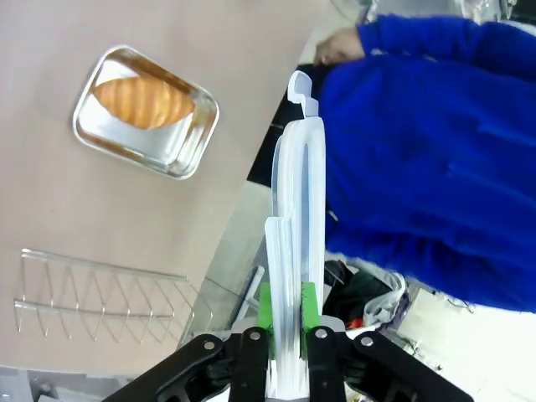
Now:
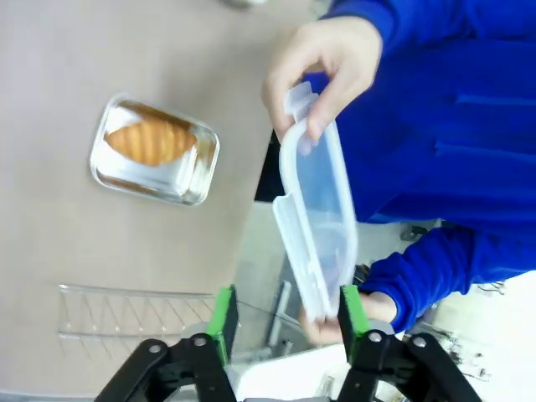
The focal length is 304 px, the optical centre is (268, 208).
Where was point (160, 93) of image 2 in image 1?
[163, 50]
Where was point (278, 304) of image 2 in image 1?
[249, 288]
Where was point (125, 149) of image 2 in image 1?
[113, 105]
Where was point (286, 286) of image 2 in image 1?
[259, 271]
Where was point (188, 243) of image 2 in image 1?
[167, 219]
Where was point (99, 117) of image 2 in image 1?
[92, 66]
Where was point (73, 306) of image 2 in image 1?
[34, 273]
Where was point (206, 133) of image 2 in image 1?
[206, 101]
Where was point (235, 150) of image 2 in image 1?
[234, 125]
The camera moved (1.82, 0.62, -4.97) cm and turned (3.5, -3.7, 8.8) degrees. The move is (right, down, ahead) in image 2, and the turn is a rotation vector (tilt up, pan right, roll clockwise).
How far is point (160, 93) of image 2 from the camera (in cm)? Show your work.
Same point in image 1: (163, 50)
Lens distortion: too large to triangulate
Estimated depth: about 44.3 cm
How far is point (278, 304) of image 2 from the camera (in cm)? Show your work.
Same point in image 1: (249, 288)
Lens distortion: small
Corrected for the turn = (249, 288) rotated by (-3.5, 3.7, -8.8) degrees = (283, 309)
Parallax in x = 283 - 278 = 5 px, too small to triangulate
Estimated depth: about 202.9 cm
